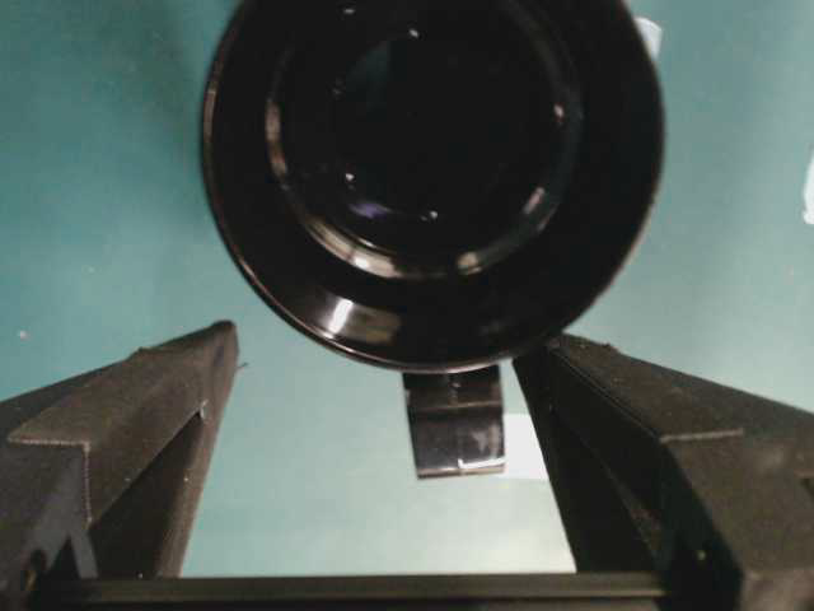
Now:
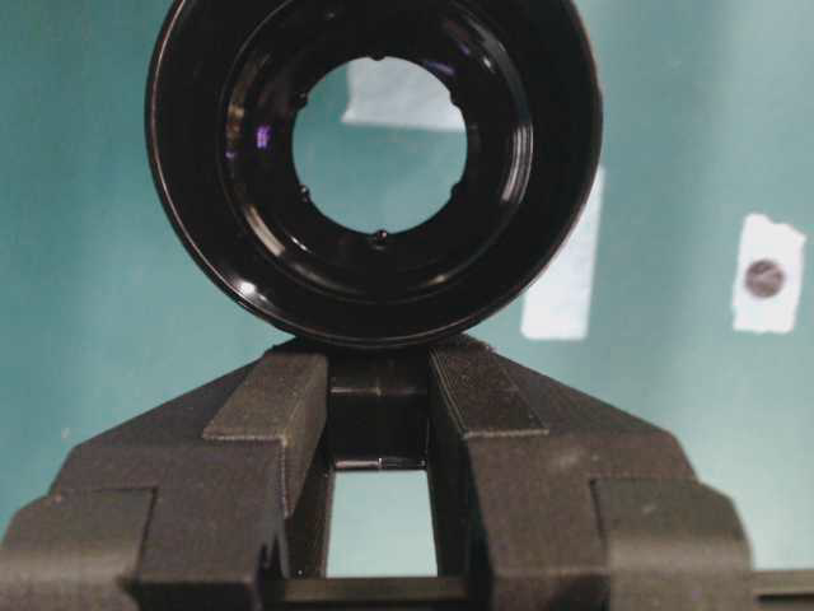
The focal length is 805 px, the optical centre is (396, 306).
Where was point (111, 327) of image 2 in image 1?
[78, 208]
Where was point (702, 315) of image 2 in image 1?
[771, 206]
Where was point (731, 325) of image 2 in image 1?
[803, 218]
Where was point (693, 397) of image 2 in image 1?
[750, 299]
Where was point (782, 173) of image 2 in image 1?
out of view
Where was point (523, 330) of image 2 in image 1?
hidden
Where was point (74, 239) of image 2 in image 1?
[28, 102]
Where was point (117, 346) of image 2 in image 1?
[87, 230]
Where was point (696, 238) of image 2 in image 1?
[774, 115]
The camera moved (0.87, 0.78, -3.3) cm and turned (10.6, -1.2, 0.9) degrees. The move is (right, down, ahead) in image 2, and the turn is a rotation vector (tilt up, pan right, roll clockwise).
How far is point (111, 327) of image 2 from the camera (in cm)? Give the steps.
In image 1: (78, 208)
Lens distortion: small
Corrected for the turn = (78, 208) rotated by (-10.6, 1.2, -0.9) degrees = (98, 362)
Shift in y = 362 - 327 = 35 px
Pixels from centre = 362 - 306 = 56 px
Depth = (focal length × move down - pixels from centre × move ahead) / shift = (805 × 0.78 - 56 × (-3.3)) / 35 = (627.9 - (-184.8)) / 35 = 812.7 / 35 = 23.2 cm
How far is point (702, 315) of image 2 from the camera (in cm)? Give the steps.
In image 1: (771, 206)
Lens distortion: small
Corrected for the turn = (771, 206) rotated by (-10.6, 1.2, -0.9) degrees = (789, 349)
Shift in x = 789 - 702 = 87 px
Pixels from centre = 789 - 396 = 393 px
Depth = (focal length × move right - pixels from centre × move ahead) / shift = (805 × 0.87 - 393 × (-3.3)) / 87 = (700.35 - (-1296.9)) / 87 = 1997.25 / 87 = 23.0 cm
